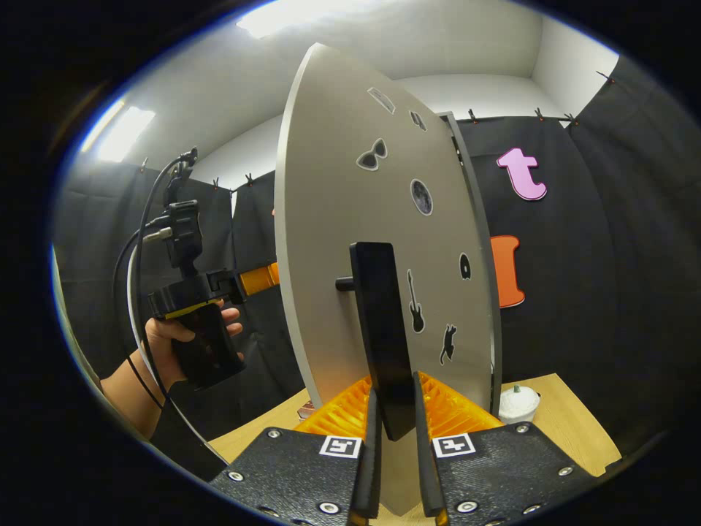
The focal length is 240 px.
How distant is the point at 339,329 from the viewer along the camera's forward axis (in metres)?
0.12

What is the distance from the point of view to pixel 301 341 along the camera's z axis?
108 mm

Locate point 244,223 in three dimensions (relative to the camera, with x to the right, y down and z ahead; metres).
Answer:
(-0.461, -0.187, 0.919)

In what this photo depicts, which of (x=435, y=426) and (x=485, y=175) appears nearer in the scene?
(x=435, y=426)

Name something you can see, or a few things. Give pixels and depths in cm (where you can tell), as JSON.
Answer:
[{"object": "wooden desk", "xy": [575, 432]}, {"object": "flat black door handle", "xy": [381, 329], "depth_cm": 11.3}, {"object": "white lidded pot", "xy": [519, 403], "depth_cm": 24.3}]

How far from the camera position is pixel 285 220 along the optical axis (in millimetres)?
116

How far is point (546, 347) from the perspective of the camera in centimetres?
50.3

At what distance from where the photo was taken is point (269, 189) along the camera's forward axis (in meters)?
0.91

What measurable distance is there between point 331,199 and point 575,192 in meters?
0.83

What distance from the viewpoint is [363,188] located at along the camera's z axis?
154 mm

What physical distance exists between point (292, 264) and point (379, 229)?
0.227 ft

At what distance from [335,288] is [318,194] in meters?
0.06

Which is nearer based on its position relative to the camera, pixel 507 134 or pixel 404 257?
pixel 404 257

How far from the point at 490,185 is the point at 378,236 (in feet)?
2.19

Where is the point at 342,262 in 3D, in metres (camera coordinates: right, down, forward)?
(-0.005, 0.000, 0.134)

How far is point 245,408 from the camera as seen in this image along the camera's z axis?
2.546ft

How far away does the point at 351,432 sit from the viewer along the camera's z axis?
7.2 centimetres
